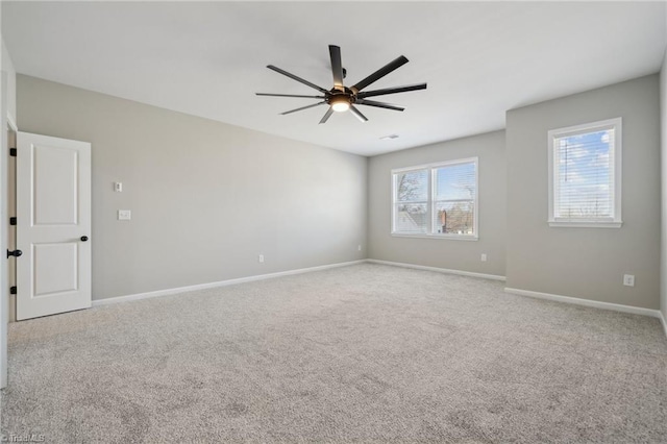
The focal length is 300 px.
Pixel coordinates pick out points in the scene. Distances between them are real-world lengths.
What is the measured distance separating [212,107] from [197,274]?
2.52 meters

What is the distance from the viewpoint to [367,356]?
7.84 feet

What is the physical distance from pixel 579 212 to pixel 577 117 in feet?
4.02

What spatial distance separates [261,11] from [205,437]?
9.32 ft

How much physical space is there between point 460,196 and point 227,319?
483 centimetres

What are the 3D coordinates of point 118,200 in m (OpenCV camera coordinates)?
(-2.84, -0.28, 3.96)

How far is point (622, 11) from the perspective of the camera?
2.35m

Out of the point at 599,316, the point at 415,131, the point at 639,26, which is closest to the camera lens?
the point at 639,26

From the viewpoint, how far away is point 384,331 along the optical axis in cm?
293

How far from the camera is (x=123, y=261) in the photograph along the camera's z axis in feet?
13.1

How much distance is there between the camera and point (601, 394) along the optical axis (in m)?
1.88

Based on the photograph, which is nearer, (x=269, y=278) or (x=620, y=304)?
(x=620, y=304)

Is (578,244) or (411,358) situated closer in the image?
(411,358)

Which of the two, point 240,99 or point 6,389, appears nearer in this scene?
point 6,389

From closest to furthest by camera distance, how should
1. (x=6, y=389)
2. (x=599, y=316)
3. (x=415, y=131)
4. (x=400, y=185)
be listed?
1. (x=6, y=389)
2. (x=599, y=316)
3. (x=415, y=131)
4. (x=400, y=185)

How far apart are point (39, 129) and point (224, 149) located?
220 cm

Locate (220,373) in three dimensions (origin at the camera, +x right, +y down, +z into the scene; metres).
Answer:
(-0.80, 1.08, 2.13)

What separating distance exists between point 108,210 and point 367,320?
140 inches

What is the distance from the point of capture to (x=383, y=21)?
2445 mm

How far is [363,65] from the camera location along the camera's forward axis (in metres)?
3.08

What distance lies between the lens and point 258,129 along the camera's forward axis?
5.35 m

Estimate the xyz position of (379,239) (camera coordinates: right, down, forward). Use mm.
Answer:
(1137, 421, 7359)

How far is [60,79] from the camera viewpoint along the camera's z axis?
3.43 m
